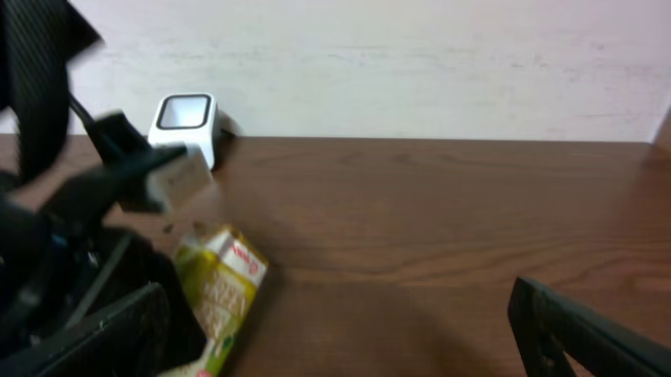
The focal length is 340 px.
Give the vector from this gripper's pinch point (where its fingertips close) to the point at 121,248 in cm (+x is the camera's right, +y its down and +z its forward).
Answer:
(-8.8, -0.9, 4.5)

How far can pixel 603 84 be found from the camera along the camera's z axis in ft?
1.821

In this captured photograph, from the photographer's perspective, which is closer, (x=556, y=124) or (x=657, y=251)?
(x=657, y=251)

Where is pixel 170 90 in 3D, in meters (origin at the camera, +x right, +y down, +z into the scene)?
(-0.279, -0.166, 0.582)

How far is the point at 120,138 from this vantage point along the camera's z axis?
0.625 feet

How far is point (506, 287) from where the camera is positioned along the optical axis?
31.1 cm

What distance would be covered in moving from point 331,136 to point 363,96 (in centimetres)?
9.1

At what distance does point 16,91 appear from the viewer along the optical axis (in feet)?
0.339

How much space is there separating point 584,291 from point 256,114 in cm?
51.8

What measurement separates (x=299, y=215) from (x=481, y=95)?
1.255 feet

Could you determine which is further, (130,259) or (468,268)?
(468,268)

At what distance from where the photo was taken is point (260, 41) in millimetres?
537

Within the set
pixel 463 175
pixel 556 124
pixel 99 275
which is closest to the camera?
pixel 99 275

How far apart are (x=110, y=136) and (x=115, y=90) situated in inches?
19.27

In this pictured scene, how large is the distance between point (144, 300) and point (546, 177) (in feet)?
1.771

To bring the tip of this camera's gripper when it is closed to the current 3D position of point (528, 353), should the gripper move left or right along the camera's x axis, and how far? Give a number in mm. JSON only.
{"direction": "right", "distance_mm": 50}

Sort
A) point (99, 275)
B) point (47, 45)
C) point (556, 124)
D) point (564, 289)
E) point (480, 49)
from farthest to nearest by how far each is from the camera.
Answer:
point (556, 124) → point (480, 49) → point (564, 289) → point (99, 275) → point (47, 45)

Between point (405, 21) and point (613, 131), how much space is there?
423 millimetres

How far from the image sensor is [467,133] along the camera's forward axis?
60.6cm

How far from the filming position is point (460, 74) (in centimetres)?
55.5

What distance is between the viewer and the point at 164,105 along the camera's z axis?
51.1 centimetres

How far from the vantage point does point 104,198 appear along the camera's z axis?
16.1 cm

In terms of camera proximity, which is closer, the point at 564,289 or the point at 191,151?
the point at 191,151

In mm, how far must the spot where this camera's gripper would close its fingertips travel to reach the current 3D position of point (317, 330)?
196

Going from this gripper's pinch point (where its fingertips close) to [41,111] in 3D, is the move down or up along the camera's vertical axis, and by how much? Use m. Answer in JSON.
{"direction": "up", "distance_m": 0.060}

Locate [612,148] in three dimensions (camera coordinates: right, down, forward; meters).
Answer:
(0.481, -0.067, 0.578)

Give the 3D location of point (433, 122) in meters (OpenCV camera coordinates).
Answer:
(0.178, -0.114, 0.597)
